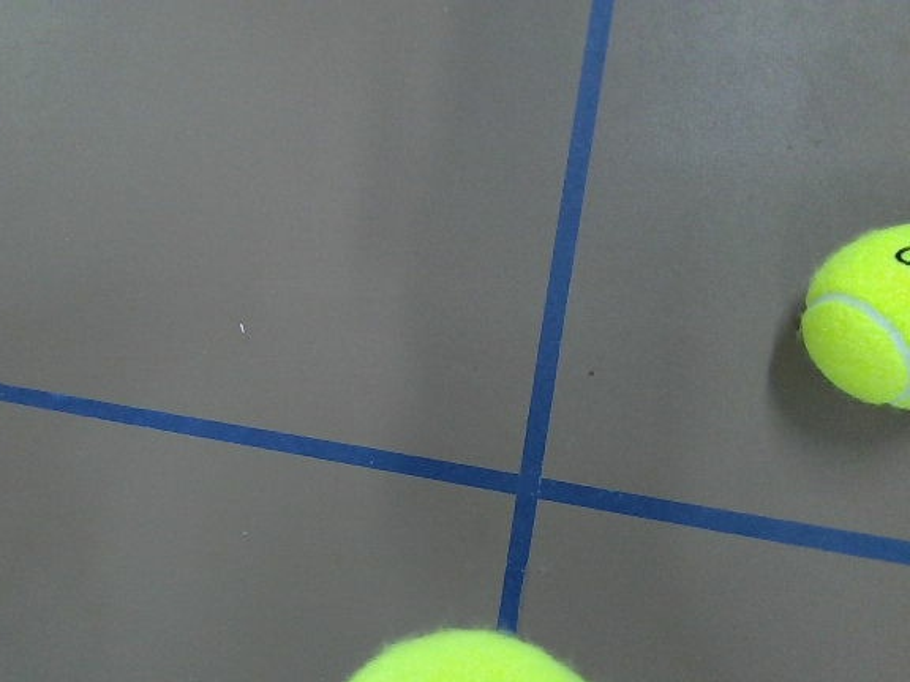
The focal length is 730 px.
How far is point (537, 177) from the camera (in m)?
0.348
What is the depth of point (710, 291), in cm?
32.7
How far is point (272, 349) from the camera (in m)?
0.382
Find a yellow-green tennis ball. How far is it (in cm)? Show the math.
Position in the image: (855, 322)
Edge pixels: (855, 240), (855, 397)
Apparent size = 397 - 240 = 157 px
Real size ≈ 5.9 cm
Depth = focal length * real size / apparent size = 730 * 5.9 / 157 = 27.4 cm
